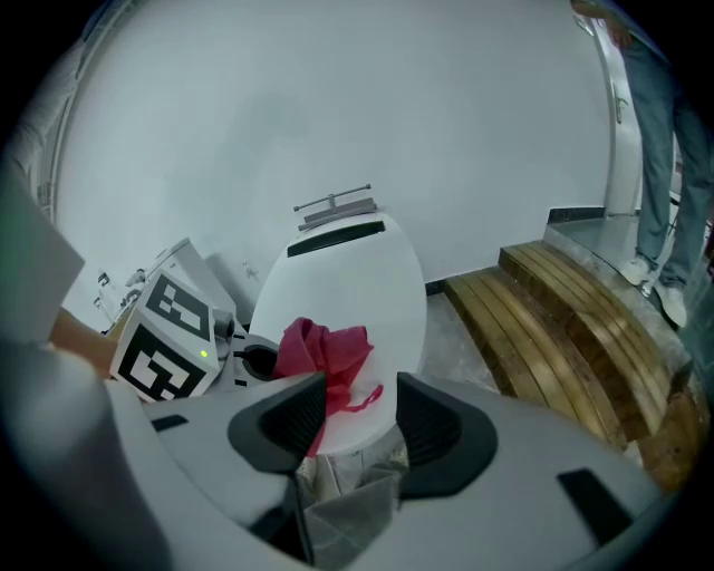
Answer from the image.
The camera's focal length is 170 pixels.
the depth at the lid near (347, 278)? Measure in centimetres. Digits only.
36.8
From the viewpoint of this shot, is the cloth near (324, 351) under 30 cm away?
Yes.
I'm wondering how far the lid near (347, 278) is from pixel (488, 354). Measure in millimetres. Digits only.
626
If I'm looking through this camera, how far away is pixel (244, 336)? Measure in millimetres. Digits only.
180
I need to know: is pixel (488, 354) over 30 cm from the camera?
Yes.
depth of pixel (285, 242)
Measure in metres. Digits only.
0.723
